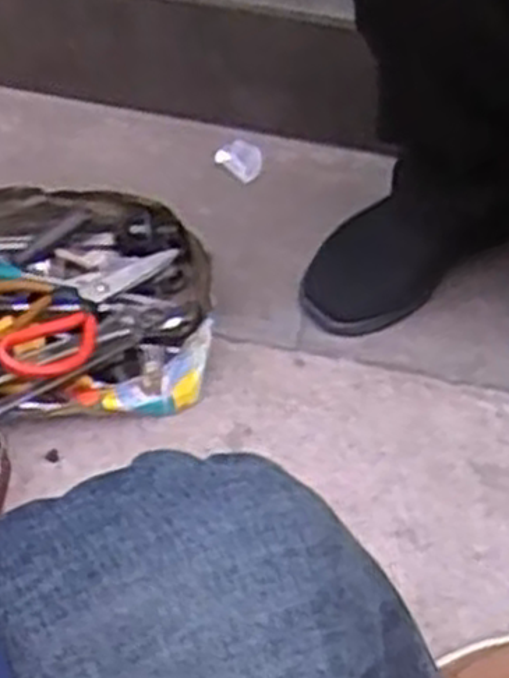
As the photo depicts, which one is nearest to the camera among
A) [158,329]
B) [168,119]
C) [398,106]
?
[398,106]

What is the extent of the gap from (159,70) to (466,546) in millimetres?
562

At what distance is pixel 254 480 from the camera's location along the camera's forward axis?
38.9cm

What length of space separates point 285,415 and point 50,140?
0.407 m

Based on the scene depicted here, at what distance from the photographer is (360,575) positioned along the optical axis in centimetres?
40.7

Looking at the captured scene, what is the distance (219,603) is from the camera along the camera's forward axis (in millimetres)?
351

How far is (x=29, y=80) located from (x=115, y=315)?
0.335m

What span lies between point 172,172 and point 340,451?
36.2cm

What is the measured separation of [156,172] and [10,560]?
0.792 metres

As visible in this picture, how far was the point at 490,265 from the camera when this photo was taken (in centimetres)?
107.3

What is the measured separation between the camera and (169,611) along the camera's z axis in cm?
34.9

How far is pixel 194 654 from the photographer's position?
0.346m

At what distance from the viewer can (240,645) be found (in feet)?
1.144

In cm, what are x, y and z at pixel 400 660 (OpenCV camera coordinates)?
(6.7, 14.8, 49.6)

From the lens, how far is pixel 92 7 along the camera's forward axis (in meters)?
1.041

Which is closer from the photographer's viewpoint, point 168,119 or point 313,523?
point 313,523

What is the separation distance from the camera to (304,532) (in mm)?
377

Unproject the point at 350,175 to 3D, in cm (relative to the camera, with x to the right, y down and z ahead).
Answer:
(9.7, -16.6, 113.8)

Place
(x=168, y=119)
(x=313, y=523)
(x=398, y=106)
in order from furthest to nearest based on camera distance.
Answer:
(x=168, y=119) → (x=398, y=106) → (x=313, y=523)

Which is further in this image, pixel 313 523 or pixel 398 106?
pixel 398 106

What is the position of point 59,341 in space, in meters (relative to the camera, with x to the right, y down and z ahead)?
(-0.167, 0.002, 0.918)

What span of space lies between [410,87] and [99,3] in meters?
0.364

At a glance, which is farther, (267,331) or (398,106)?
(267,331)
